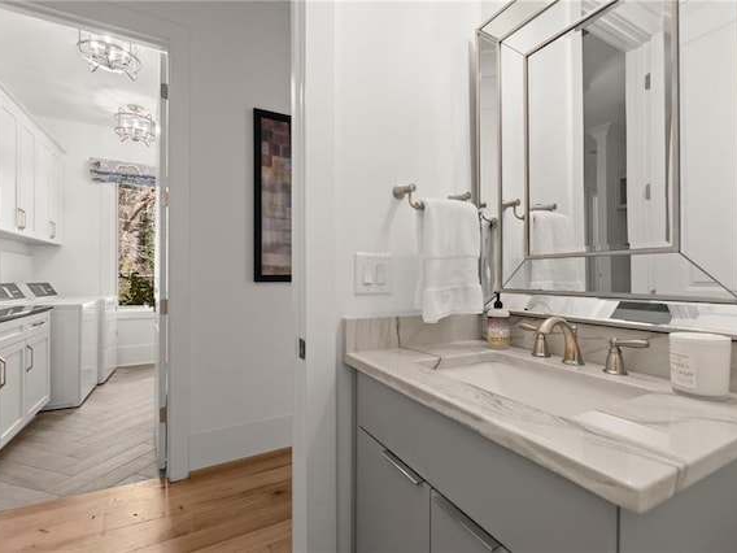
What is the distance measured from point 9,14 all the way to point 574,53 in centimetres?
348

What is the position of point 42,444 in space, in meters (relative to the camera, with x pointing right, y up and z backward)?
(-2.09, -1.08, -2.59)

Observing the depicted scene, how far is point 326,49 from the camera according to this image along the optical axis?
1166 mm

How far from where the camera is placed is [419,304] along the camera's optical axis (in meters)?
1.22

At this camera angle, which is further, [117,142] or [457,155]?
[117,142]

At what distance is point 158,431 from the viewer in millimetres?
2221

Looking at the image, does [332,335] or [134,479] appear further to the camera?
[134,479]

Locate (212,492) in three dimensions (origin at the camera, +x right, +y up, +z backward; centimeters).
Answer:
(-77, -107, -198)

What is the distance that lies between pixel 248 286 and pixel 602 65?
1.98m

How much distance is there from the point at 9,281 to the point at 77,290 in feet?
2.91

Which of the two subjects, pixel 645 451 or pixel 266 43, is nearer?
pixel 645 451

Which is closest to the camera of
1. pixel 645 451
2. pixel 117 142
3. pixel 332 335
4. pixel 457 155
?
pixel 645 451

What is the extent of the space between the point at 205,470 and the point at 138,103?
369 centimetres

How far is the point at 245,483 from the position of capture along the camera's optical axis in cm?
207

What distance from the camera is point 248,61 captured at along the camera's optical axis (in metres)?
2.34

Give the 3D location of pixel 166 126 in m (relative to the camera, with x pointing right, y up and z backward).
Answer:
(-1.07, 0.80, -2.14)

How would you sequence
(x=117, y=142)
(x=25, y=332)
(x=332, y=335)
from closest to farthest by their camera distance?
(x=332, y=335), (x=25, y=332), (x=117, y=142)

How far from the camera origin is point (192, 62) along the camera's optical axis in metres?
2.17

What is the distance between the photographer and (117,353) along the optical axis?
15.1 feet

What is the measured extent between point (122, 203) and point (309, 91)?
4.79 meters

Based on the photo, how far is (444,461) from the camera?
0.79 m

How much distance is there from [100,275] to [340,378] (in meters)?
4.61

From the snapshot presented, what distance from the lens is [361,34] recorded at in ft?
4.06
